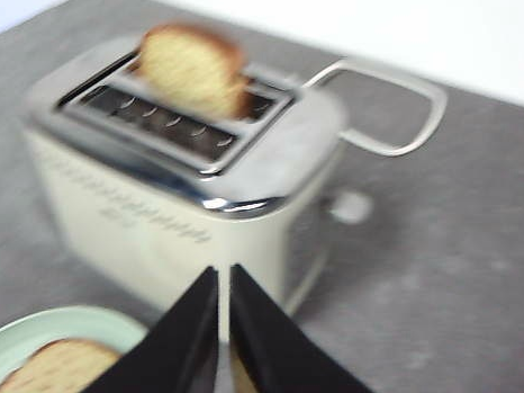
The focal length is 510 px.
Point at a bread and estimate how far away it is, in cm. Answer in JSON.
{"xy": [191, 67], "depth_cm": 40.2}
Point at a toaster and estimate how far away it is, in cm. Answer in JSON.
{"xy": [161, 193], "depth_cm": 33.8}
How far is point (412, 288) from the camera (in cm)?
47.6
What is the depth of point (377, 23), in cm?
72.9
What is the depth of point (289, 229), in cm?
34.8
